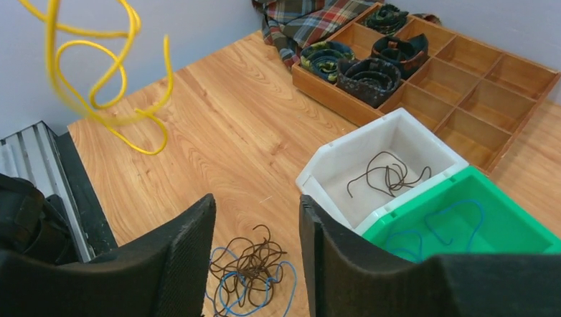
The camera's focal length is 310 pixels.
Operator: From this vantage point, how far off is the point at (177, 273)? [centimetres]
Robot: 8.7
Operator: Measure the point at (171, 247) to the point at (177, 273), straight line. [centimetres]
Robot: 1.0
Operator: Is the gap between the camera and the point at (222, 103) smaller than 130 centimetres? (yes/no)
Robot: yes
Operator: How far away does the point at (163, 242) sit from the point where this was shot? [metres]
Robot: 0.087
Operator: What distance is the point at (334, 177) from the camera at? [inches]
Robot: 18.5
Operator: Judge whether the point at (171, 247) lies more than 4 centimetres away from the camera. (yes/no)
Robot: yes
